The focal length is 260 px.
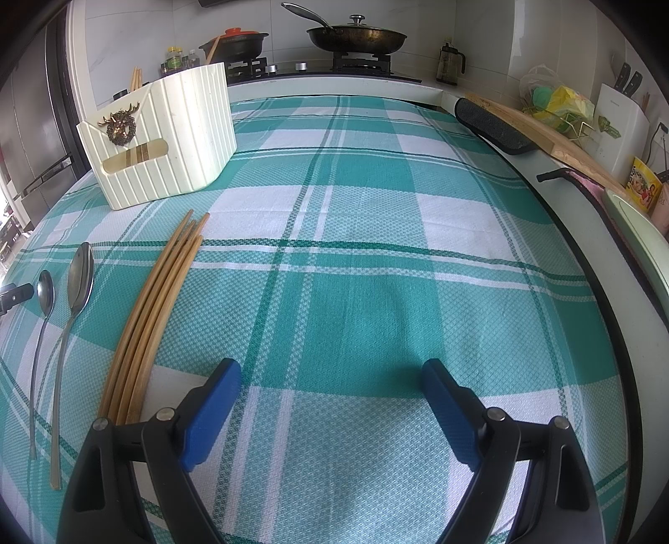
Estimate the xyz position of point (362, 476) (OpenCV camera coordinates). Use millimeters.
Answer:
(13, 77, 85)

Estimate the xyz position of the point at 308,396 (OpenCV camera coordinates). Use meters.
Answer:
(-0.010, 0.048, 0.107)

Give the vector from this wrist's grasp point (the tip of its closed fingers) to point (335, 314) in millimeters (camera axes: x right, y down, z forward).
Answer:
(2, -24, 4)

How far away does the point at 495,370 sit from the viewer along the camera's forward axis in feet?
0.359

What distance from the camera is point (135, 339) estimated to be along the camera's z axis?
0.118 meters

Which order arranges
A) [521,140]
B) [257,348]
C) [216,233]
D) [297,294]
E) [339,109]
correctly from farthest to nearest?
[339,109] → [521,140] → [216,233] → [297,294] → [257,348]

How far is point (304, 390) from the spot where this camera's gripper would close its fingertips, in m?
0.025

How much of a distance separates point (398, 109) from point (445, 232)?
42.1 centimetres

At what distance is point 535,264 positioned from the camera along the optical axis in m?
0.158

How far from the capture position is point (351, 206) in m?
0.193

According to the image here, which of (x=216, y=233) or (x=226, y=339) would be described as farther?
(x=216, y=233)

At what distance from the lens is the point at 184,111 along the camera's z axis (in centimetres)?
15.5

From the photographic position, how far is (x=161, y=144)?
6.68 inches

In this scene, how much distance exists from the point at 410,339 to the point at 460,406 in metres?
0.054

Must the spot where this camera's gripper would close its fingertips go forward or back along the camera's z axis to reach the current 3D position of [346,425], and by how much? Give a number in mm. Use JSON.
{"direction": "back", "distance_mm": 31}

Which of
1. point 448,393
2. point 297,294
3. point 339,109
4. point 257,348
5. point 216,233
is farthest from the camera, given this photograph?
point 339,109

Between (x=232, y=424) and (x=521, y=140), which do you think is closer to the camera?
(x=232, y=424)

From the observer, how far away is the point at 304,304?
0.138 metres

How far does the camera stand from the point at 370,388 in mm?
109

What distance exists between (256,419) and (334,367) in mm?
43

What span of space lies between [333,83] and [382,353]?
1.993 feet

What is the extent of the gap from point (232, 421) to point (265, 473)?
0.028 metres

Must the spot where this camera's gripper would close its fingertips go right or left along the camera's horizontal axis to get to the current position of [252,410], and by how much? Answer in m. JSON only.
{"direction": "left", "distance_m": 0.036}

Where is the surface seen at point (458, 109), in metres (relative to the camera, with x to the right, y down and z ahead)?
(0.249, -0.348, 0.362)

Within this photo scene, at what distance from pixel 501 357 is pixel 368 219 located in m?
0.130

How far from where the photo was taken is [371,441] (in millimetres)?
94

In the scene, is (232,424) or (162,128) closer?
(232,424)
